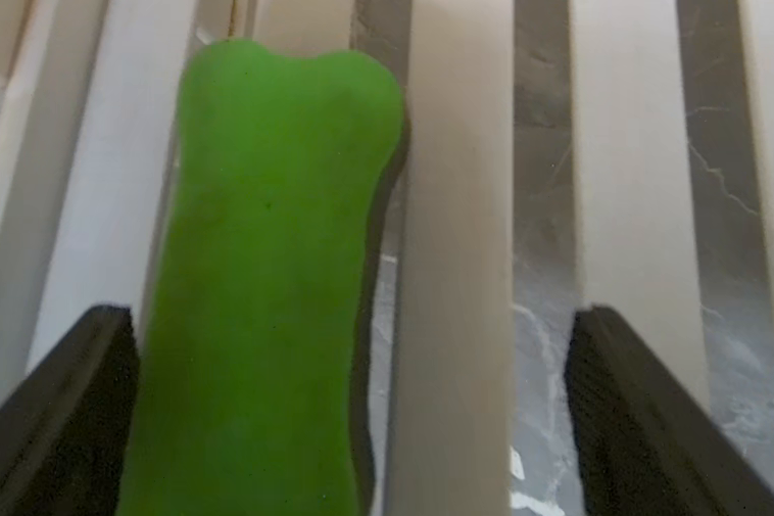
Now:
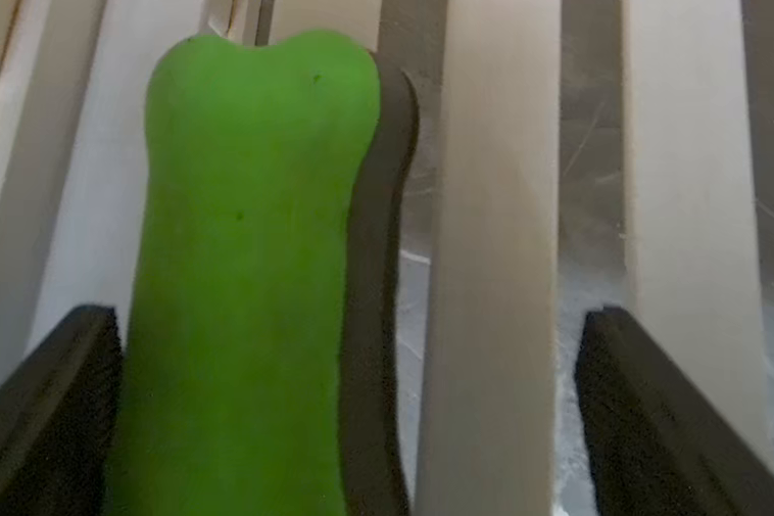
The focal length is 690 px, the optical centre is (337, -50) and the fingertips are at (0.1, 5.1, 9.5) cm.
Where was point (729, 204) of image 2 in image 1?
[667, 183]
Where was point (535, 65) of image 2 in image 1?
[490, 60]
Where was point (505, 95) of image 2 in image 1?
[463, 89]
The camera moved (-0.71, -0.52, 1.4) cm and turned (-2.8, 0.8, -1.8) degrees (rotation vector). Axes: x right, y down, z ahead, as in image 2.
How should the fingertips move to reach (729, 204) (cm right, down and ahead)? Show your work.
In image 1: (667, 183)
Lens distortion: small
Without the rotation = (667, 183) rotated by (2.8, -0.8, 1.8) degrees = (644, 154)
Disparity in x = 644 - 729 = -85 px
Pixels from centre = 644 - 337 = 307 px
Depth = (focal length × move right - pixels from centre × move ahead) / disparity = (690 × (-0.71) - 307 × 1.4) / (-85) = (-489.9 - 429.8) / (-85) = -919.7 / (-85) = 10.8 cm
Right of the camera ≈ 6.1 cm
Down from the camera ≈ 3.7 cm
From the fingertips = (right, down, depth) - fingertips = (6.1, 3.7, 10.8) - (0.1, 5.1, 9.5) = (6.0, -1.4, 1.3) cm
Would closing now pinch that exact spot? no
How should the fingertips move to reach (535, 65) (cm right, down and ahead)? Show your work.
In image 1: (490, 60)
Lens distortion: small
Without the rotation = (490, 60) rotated by (2.8, -0.8, 1.8) degrees = (476, 30)
Disparity in x = 476 - 535 = -59 px
Pixels from centre = 476 - 337 = 139 px
Depth = (focal length × move right - pixels from centre × move ahead) / disparity = (690 × (-0.71) - 139 × 1.4) / (-59) = (-489.9 - 194.6) / (-59) = -684.5 / (-59) = 11.6 cm
Right of the camera = (x - centre x) × depth / focal length = (535 - 337) × 11.6 / 690 = 3.3 cm
Down from the camera = (y - centre y) × depth / focal length = (65 - (-50)) × 11.6 / 690 = 1.9 cm
From the fingertips = (right, down, depth) - fingertips = (3.3, 1.9, 11.6) - (0.1, 5.1, 9.5) = (3.2, -3.2, 2.1) cm
Would closing now pinch that exact spot? no
